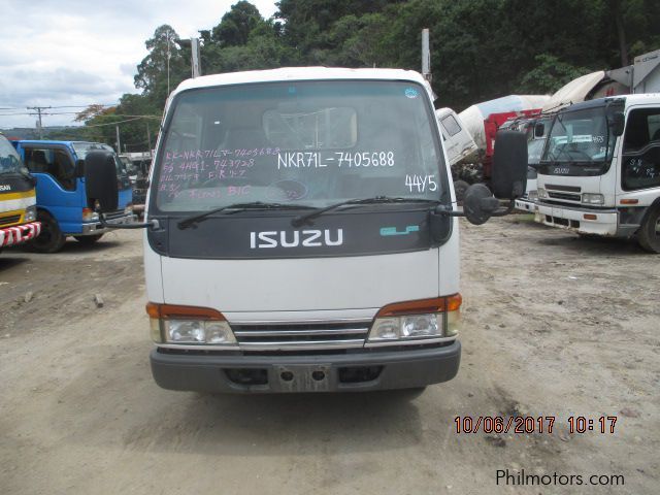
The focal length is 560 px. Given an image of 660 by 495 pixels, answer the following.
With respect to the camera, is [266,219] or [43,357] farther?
[43,357]

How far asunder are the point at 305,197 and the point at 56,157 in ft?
30.3

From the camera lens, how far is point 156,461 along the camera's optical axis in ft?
10.8

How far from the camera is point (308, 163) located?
336 cm

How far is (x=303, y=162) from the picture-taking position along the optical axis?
133 inches

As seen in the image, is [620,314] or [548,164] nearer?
[620,314]

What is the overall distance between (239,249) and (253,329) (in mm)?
460

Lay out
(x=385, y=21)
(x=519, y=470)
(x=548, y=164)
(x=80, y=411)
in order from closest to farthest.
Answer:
(x=519, y=470) → (x=80, y=411) → (x=548, y=164) → (x=385, y=21)

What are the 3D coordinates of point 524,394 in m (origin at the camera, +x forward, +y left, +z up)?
(4.07, -1.41, -1.07)

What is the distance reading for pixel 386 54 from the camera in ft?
108

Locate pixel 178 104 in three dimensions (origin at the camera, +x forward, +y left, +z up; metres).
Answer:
(3.55, 0.96, 0.91)

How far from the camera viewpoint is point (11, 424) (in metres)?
3.88

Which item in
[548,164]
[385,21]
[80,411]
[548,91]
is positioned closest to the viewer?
[80,411]

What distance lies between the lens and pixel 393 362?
312 cm

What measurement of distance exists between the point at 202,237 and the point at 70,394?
2.14 meters

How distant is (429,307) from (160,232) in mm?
1592

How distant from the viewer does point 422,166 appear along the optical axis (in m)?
3.39

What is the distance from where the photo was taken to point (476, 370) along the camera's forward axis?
178 inches

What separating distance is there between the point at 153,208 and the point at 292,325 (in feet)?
3.56

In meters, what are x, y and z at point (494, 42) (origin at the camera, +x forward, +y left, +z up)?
(28.62, -8.40, 10.45)

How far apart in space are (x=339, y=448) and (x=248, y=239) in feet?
4.52

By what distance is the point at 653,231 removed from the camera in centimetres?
872

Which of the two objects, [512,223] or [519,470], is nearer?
[519,470]
